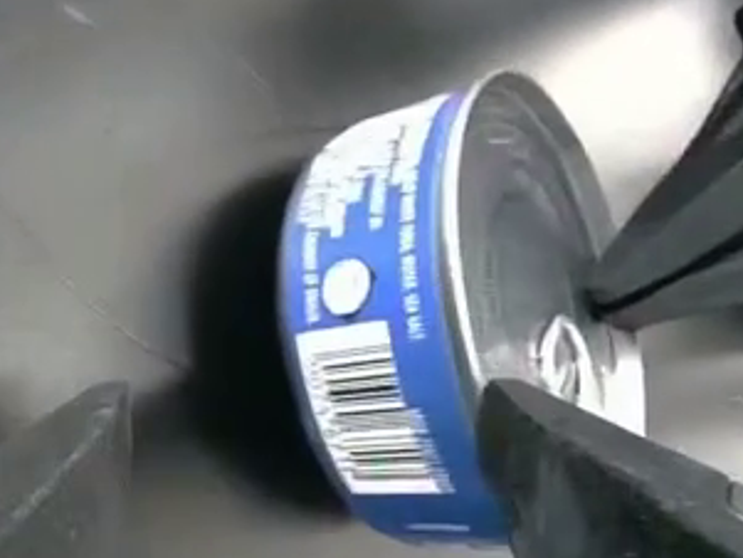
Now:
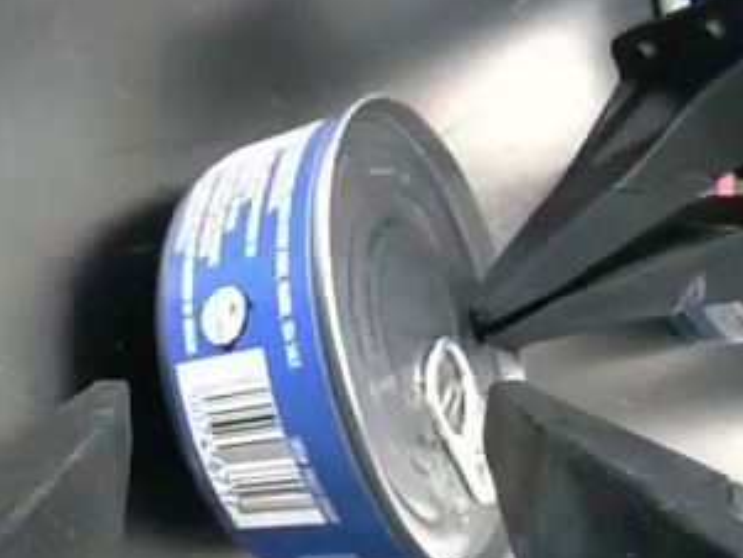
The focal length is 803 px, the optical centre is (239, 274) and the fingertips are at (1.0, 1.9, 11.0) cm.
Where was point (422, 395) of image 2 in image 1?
[538, 371]
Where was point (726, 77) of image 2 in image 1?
out of view
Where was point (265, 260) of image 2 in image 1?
[389, 233]
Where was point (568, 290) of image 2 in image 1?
[692, 268]
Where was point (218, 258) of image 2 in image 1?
[341, 229]
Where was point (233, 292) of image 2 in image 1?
[356, 264]
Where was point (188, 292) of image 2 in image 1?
[311, 262]
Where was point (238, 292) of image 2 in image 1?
[361, 264]
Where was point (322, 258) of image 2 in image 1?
[448, 232]
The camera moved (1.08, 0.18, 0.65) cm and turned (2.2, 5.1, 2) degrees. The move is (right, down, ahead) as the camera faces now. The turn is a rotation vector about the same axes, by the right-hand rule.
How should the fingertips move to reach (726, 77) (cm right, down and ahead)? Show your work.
In image 1: out of view, so can't triangulate
Estimated depth ~ 15.5 cm
Right of the camera = (x - centre x) * depth / focal length = (726 - 239) * 15.5 / 803 = 9.4 cm
Down from the camera = (y - centre y) * depth / focal length = (77 - 274) * 15.5 / 803 = -3.8 cm
Offset = (right, down, depth) - fingertips = (9.4, -3.8, 15.5) - (1.0, 1.9, 11.0) = (8.4, -5.7, 4.5) cm
Between the fingers? no
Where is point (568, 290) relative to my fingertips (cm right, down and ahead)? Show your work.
In image 1: (692, 268)
Lens distortion: small
With the camera's turn undone = (692, 268) rotated by (-2.2, -5.1, -2) degrees = (602, 285)
Shift in x = 602 - 568 = 34 px
Pixels from centre = 602 - 239 = 363 px
Depth = (focal length * move right - pixels from centre * move ahead) / shift = (803 * 1.08 - 363 * 0.65) / 34 = (867.24 - 235.95) / 34 = 631.29 / 34 = 18.6 cm
Right of the camera = (x - centre x) * depth / focal length = (568 - 239) * 18.6 / 803 = 7.6 cm
Down from the camera = (y - centre y) * depth / focal length = (290 - 274) * 18.6 / 803 = 0.4 cm
Offset = (right, down, depth) - fingertips = (7.6, 0.4, 18.6) - (1.0, 1.9, 11.0) = (6.6, -1.5, 7.6) cm
Between the fingers? no
